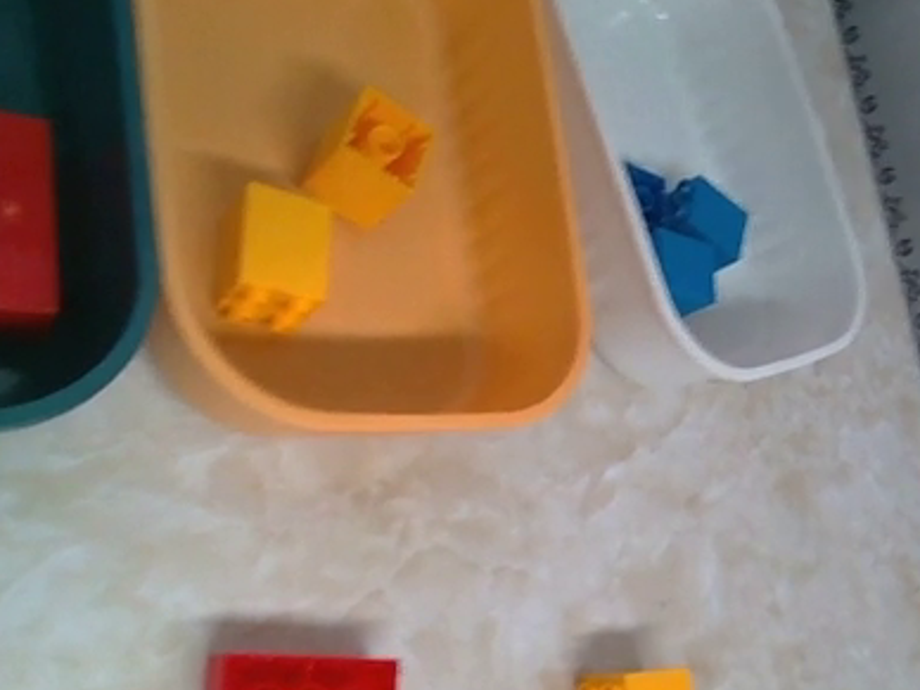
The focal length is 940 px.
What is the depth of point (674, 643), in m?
0.455
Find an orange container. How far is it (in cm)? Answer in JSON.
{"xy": [278, 3], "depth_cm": 38.3}
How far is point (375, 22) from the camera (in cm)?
41.1
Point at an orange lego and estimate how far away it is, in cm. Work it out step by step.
Pixel: (368, 162)
Endpoints: (331, 133), (414, 189)
Apparent size = sqrt((414 - 331)^2 + (189 - 133)^2) = 100 px
Physical size ≈ 3.6 cm
Distance from the camera = focal length * physical size / apparent size = 940 * 3.6 / 100 = 33.8 cm
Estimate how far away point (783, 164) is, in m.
0.515
